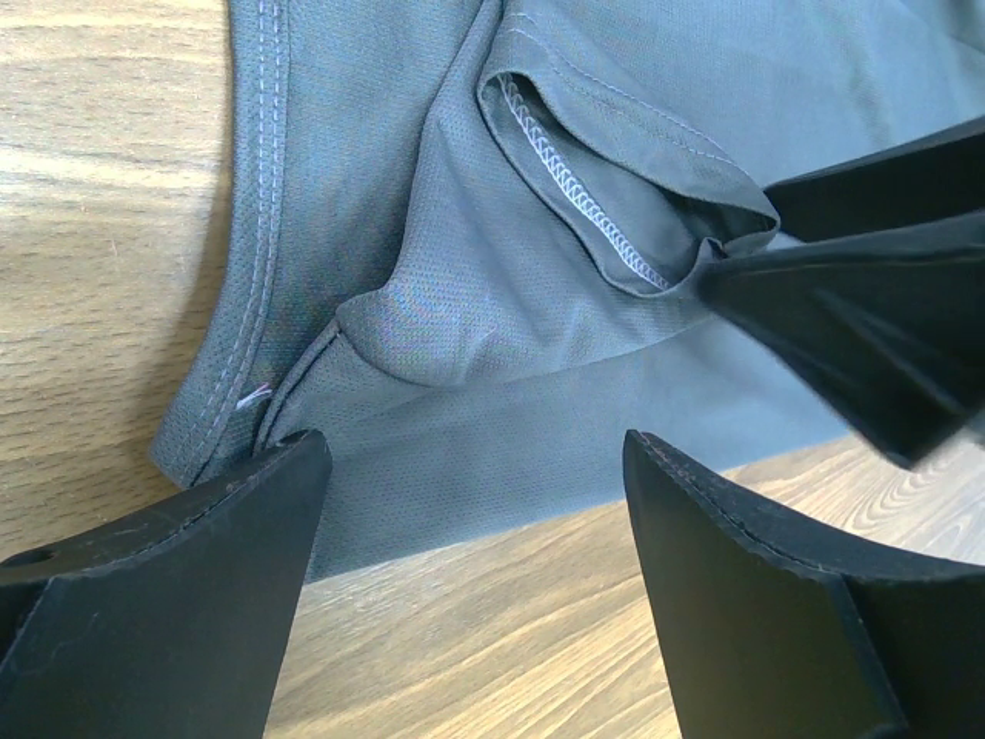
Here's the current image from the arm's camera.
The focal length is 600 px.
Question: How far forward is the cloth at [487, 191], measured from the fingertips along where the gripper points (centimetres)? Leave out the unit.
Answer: 6.8

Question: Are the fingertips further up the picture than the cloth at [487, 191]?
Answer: no

